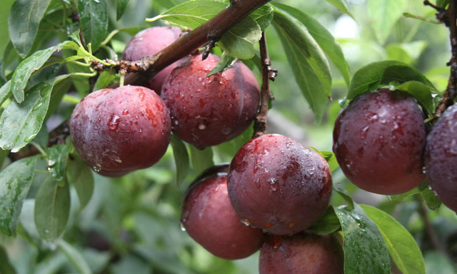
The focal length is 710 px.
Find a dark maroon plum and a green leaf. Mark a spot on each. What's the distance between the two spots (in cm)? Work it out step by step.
Dark maroon plum: at (381, 142), depth: about 33.8 cm
Green leaf: at (305, 61), depth: about 43.2 cm
Gap in the image plane: about 5.5 cm
Depth gap = 43.2 - 33.8 = 9.4 cm
Straight-line distance = sqrt(gap in the image plane^2 + depth gap^2) = sqrt(5.5^2 + 9.4^2) = 10.9 cm
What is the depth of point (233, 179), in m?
0.37
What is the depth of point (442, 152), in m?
0.32
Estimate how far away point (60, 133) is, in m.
0.47
